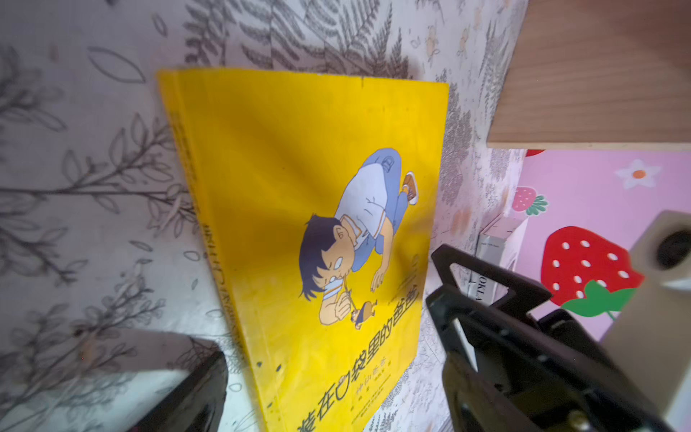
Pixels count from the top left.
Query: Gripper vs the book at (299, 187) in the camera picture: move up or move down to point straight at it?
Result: Direction: up.
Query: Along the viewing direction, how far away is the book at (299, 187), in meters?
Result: Looks like 0.090m.
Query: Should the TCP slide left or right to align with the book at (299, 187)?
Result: left
